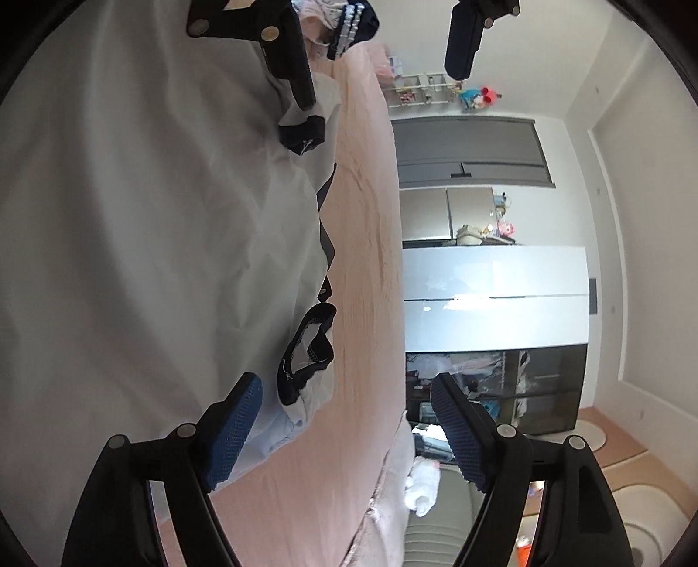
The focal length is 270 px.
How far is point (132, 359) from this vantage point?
0.277ft

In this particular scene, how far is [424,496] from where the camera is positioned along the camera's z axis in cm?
86.0

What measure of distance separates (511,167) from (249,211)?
292.1 cm

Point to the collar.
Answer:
(305,349)

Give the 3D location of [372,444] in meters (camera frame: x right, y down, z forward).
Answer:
(0.056, 0.343, 0.589)

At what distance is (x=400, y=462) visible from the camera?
833mm

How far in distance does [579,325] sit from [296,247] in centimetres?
230.4

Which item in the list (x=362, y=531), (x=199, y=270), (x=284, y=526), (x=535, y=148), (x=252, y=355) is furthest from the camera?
(x=535, y=148)

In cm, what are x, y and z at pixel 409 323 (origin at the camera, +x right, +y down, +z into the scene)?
(45.3, 15.1, 198.0)

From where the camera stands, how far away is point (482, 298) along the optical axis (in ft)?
5.906

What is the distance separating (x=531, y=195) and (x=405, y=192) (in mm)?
1282

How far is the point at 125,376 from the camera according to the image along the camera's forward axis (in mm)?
80

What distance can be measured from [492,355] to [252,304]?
6.765ft

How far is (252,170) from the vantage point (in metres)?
0.157

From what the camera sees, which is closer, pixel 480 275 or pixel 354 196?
pixel 354 196

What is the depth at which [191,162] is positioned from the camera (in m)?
0.109

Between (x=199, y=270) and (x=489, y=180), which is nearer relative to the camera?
(x=199, y=270)

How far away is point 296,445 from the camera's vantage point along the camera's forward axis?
0.249 meters
